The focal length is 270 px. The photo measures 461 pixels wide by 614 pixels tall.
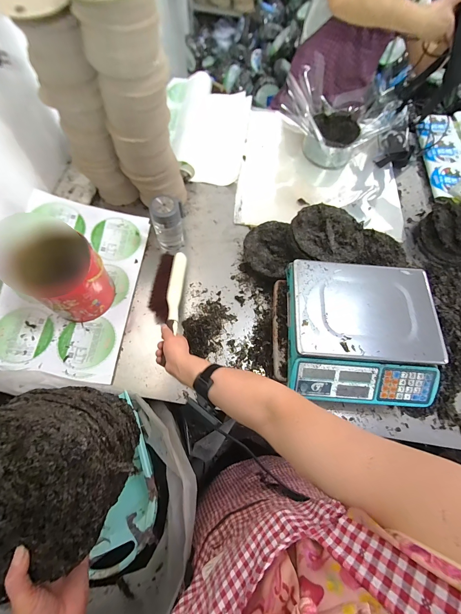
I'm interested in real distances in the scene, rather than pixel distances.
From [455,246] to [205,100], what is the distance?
101.7 centimetres

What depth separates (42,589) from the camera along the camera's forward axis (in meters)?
0.31

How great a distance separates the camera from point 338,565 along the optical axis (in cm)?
18.6

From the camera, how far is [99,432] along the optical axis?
34.6 cm

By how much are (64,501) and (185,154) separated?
1.00 meters

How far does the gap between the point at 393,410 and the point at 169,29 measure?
5.360 ft

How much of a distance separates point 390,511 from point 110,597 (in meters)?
0.60

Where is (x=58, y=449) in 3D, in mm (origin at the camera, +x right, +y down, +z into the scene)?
(-197, 163, 307)

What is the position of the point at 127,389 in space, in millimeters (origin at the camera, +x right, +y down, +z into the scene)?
(-249, 200, 651)

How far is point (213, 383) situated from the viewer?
1.481ft

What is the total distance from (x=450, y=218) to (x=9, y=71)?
125.0 centimetres

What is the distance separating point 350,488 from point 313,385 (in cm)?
36.1

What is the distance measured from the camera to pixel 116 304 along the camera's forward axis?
729 millimetres

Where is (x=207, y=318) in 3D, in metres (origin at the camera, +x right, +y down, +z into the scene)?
(-0.065, 0.031, 0.741)

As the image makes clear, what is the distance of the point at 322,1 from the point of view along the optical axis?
0.89 metres

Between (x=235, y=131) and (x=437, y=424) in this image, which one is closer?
(x=437, y=424)

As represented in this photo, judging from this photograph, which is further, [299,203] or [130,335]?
[299,203]

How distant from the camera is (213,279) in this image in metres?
0.79

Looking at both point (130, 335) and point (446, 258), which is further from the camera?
point (446, 258)

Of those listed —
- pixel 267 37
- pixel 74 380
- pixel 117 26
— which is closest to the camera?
pixel 117 26

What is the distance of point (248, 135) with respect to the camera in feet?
3.31

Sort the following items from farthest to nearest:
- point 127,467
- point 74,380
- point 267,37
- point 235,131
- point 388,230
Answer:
point 267,37, point 235,131, point 388,230, point 74,380, point 127,467

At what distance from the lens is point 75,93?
58.5 cm
